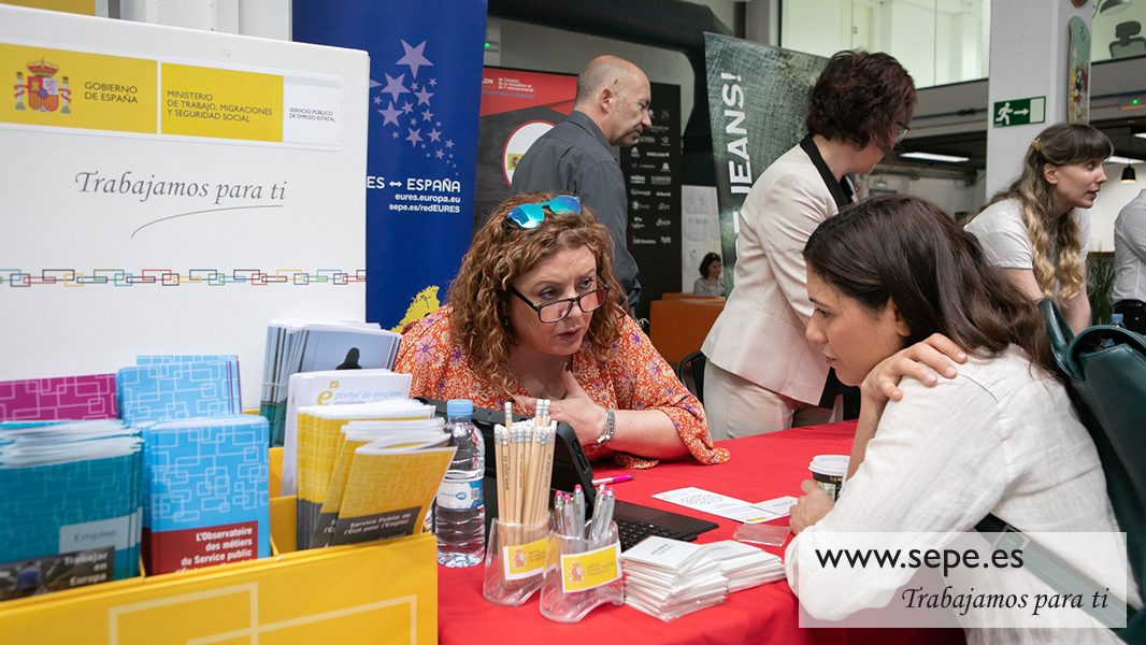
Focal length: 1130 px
- measured depth of the black eyeglasses: 1.9 meters.
- length (the plastic water bottle): 0.2 meters.
- closest between the plastic water bottle and the white paper at [728, 504]: The plastic water bottle.
- length (the laptop computer): 0.4 meters.
- sensor-to-pen holder at [581, 575] distance: 1.3 meters.
- estimated 3D distance, the white paper at [728, 504] to the laptop computer at [581, 475]: 0.3 meters.
